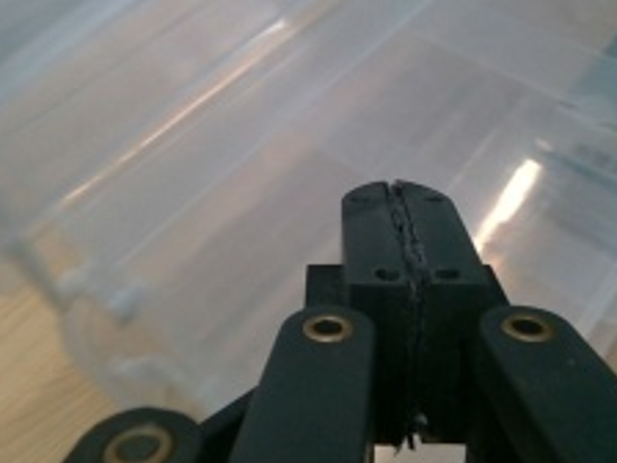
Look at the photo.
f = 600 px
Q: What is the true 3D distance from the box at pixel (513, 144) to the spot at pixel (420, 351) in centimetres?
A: 30.7 cm
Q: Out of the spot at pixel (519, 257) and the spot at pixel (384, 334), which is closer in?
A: The spot at pixel (384, 334)
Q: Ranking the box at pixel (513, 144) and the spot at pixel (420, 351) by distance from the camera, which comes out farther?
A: The box at pixel (513, 144)
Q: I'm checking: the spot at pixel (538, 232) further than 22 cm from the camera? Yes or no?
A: Yes
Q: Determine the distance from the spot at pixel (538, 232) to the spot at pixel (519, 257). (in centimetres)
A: 2.0 cm
